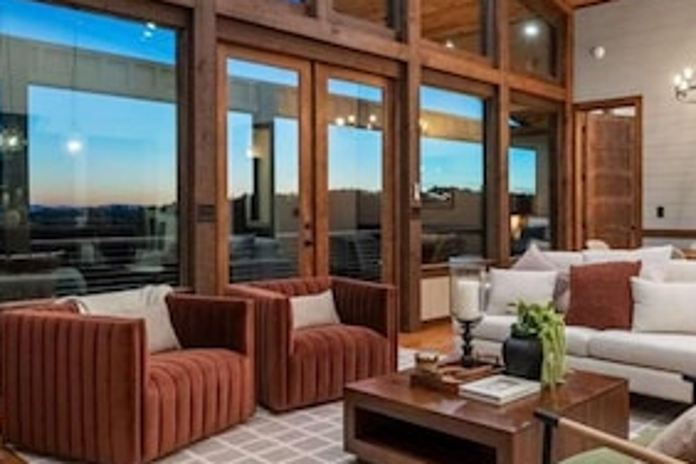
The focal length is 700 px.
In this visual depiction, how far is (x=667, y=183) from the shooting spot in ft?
24.2

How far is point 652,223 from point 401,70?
3510mm

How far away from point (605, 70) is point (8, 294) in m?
6.54

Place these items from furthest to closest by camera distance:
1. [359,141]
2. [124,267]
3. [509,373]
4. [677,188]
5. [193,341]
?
[677,188] → [359,141] → [124,267] → [193,341] → [509,373]

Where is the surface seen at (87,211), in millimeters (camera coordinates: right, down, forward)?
(-1568, -128, 4717)

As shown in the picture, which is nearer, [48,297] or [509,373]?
[509,373]

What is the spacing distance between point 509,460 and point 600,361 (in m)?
1.68

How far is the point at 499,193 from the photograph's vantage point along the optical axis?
733 centimetres

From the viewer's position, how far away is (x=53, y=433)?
3.41m

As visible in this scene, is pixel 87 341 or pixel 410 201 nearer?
pixel 87 341

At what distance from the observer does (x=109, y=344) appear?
10.5 feet

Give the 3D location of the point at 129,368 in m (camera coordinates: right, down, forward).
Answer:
(-0.89, 0.58, 3.17)

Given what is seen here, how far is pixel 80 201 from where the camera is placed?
15.4 feet

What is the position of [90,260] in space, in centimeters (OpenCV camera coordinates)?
(-156, 18, 473)

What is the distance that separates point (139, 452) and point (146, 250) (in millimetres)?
1996

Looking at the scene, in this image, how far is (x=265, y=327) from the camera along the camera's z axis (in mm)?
4081

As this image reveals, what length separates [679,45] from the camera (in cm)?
729

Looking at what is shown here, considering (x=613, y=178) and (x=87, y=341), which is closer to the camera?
(x=87, y=341)

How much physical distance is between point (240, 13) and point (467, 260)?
3380 mm

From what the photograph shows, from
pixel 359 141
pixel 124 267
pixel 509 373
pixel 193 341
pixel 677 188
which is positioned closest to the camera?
pixel 509 373

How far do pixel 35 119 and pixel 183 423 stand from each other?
2183mm

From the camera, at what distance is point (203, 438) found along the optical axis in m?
3.56

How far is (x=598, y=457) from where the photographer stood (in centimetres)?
181
